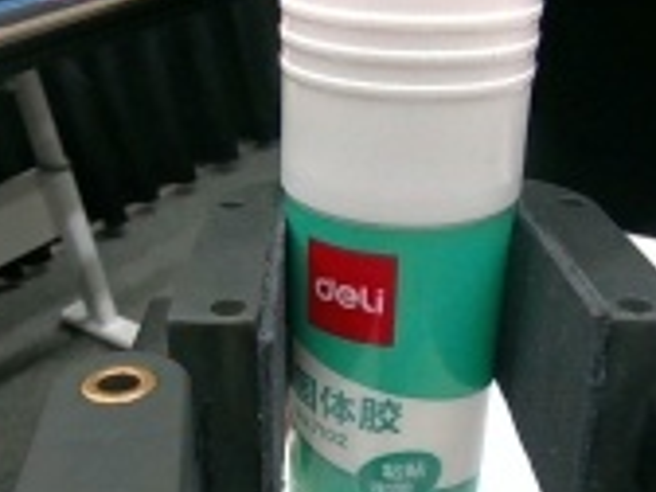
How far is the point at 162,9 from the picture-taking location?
1231 millimetres

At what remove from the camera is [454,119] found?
78mm

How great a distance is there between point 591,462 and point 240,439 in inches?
1.27

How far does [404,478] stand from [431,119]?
0.155 ft

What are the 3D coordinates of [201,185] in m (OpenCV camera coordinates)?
(-0.376, -0.177, 2.542)

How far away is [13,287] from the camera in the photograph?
2157mm

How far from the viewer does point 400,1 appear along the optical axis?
74mm

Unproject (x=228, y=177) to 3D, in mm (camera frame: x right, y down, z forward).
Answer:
(-296, -202, 2555)

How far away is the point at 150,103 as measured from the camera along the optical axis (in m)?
2.363

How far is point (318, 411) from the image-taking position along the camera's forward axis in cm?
10.7

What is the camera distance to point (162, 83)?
2382 mm

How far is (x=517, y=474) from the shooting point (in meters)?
0.349

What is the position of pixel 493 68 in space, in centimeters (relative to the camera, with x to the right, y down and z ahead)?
(1.5, -1.6, 7.7)

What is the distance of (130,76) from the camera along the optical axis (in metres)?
2.302

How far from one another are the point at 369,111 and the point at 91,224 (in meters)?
2.303

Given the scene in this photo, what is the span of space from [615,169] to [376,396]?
124.0 centimetres
